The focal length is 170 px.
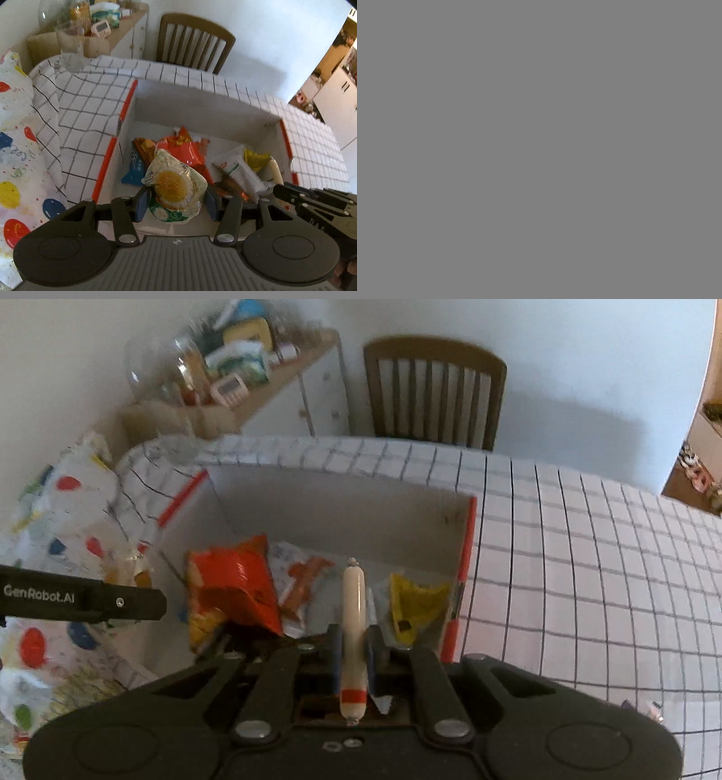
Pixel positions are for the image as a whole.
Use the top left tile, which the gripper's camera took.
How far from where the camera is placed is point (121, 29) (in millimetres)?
489

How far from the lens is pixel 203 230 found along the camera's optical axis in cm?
23.8

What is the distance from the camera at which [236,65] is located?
0.984 meters

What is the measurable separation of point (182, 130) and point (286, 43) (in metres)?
1.096

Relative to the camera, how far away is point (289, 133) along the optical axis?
41.1cm

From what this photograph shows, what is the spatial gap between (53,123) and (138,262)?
1.116 feet

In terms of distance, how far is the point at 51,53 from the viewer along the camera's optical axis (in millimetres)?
336

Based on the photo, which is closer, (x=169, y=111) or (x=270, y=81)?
(x=169, y=111)

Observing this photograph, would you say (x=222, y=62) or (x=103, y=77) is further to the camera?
(x=222, y=62)

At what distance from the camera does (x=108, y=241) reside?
55 millimetres

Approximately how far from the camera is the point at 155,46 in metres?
0.914

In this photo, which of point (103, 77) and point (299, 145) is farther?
point (299, 145)

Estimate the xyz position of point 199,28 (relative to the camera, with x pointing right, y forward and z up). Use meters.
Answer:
(0.128, 0.761, 0.680)

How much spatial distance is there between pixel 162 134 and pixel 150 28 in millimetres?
864

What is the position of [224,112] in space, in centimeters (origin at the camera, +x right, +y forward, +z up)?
(8.2, 27.9, 6.3)

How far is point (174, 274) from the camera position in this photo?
1.65 inches

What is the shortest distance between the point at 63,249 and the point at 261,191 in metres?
0.255
